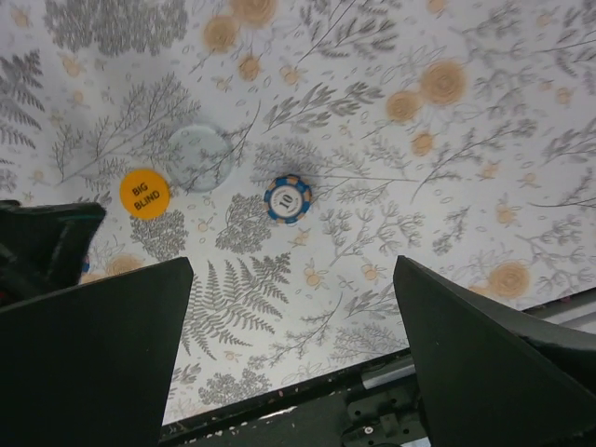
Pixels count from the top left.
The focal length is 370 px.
What depth would a depth sensor at the camera report for the point at (268, 27)? Give it in cm. A rough figure will do. Reply in plain English.
=> Roughly 32 cm.
distance from camera to the point at (112, 246)? Give it in cm. A rough figure will do. Reply in plain English.
=> Somewhere near 37 cm.
Does the point at (397, 390) or the point at (168, 337) sit farther from the camera? Reply in plain English.
=> The point at (397, 390), it's more distant.
Tell me how far into the scene the point at (551, 201) sits, measured from the camera. Give it in cm. A rough figure will do. Reply in plain English.
=> 34 cm or so.
For this image, determine the depth of the point at (326, 175). Give it in cm. A rough figure will do. Reply in plain English.
=> Close to 35 cm.
Give me the direct distance from the point at (112, 246) to the point at (95, 50). Give it in cm. A rough figure will do. Reply in plain English.
=> Approximately 19 cm.
distance from camera to the point at (95, 50)? Give it in cm. A rough figure will do. Reply in plain English.
=> The depth is 33 cm.
